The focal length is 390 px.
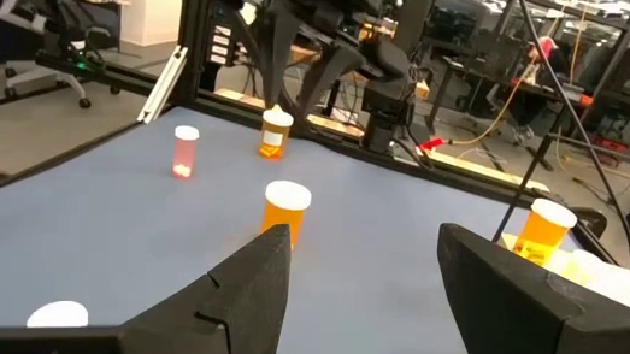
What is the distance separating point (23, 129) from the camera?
2207mm

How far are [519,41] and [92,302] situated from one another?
12.110ft

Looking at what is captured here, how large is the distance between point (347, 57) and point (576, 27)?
13.820ft

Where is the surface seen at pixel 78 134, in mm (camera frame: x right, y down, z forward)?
(-1346, -245, 2315)

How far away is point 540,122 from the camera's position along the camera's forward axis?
3641 millimetres

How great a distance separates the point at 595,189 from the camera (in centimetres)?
342.9

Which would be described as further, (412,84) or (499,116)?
(499,116)

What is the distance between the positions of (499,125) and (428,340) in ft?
12.733

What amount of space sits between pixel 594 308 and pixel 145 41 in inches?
166.78

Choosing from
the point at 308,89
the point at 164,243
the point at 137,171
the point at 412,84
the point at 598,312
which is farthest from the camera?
the point at 412,84

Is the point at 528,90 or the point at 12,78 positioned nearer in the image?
the point at 12,78

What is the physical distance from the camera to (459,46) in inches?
136.80

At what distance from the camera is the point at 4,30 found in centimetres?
276.5

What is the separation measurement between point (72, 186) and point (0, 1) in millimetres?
3091

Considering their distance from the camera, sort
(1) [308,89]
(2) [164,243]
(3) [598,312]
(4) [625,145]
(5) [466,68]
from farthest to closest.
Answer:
(4) [625,145]
(5) [466,68]
(2) [164,243]
(1) [308,89]
(3) [598,312]

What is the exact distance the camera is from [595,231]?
657mm

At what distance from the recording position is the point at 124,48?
3671mm

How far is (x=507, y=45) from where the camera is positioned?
3240mm

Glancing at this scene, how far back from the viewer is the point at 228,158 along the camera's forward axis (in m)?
0.578

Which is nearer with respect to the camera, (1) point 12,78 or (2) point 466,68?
(1) point 12,78

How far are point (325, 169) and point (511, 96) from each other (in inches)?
128.88

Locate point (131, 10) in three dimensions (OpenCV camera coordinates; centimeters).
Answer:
(-165.4, -151.3, 364.0)

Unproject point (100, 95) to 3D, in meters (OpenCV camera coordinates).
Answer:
(-1.528, -0.582, 2.887)
